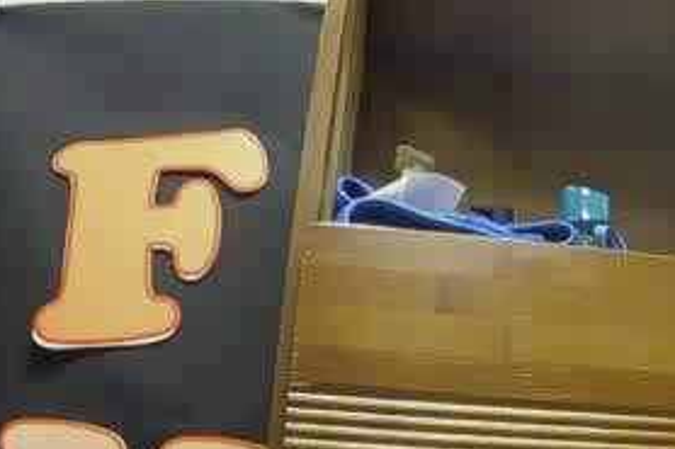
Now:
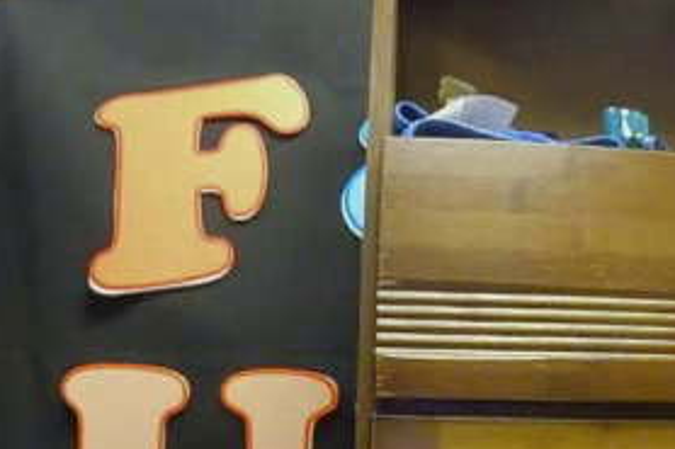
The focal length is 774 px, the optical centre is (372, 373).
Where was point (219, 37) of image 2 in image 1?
[184, 85]
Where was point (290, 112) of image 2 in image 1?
[248, 170]
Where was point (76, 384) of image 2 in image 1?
[14, 437]
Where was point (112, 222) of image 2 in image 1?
[61, 272]
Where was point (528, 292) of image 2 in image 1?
[450, 400]
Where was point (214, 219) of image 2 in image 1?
[163, 277]
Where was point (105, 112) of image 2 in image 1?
[63, 158]
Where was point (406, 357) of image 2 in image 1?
out of view
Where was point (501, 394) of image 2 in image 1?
out of view
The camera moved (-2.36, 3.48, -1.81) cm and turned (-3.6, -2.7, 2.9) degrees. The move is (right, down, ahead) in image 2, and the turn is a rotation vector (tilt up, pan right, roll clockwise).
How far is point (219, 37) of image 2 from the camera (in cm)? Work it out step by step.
In image 1: (184, 85)
Lens distortion: too large to triangulate
Depth ≈ 96.9 cm
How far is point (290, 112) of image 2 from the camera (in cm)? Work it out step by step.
In image 1: (248, 170)
Lens distortion: too large to triangulate
Depth ≈ 92.1 cm
